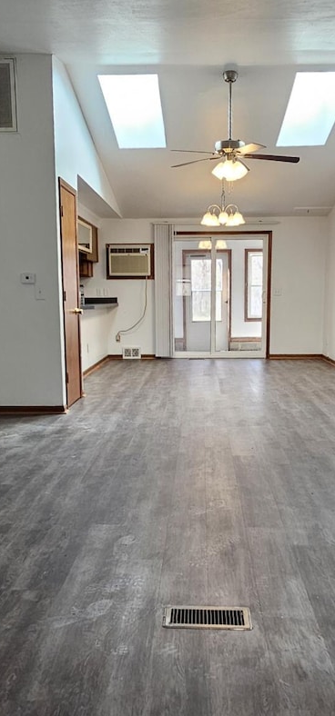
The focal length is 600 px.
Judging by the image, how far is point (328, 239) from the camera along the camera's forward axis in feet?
31.7

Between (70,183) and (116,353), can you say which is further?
(116,353)

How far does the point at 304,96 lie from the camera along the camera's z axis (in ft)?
23.6

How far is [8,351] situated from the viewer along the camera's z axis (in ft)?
18.5

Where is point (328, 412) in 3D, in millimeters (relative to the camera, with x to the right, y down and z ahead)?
(1534, 537, 5658)

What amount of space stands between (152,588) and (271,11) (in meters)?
3.96

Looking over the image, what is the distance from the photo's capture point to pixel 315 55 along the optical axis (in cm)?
544

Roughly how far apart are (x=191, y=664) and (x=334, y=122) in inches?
265

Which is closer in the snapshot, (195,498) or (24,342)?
(195,498)

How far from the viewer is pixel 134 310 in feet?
32.4

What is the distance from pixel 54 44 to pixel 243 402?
11.9 feet

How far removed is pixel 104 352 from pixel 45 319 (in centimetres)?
408

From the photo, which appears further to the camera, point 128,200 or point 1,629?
point 128,200

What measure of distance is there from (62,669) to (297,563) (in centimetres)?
113

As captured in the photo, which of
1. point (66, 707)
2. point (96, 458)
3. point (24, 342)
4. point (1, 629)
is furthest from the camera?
point (24, 342)

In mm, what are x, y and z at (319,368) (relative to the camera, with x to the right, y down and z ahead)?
(2207, 171, 8678)

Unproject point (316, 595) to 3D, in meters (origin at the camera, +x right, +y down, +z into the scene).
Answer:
(0.57, 0.92, 2.23)

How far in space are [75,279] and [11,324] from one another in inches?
38.9

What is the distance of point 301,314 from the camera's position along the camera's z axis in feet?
32.3

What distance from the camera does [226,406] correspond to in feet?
19.5

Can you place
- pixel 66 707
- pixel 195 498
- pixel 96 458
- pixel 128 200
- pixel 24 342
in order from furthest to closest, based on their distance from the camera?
pixel 128 200
pixel 24 342
pixel 96 458
pixel 195 498
pixel 66 707

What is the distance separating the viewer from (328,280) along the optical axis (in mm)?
9554

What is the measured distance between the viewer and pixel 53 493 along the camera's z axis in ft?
11.3
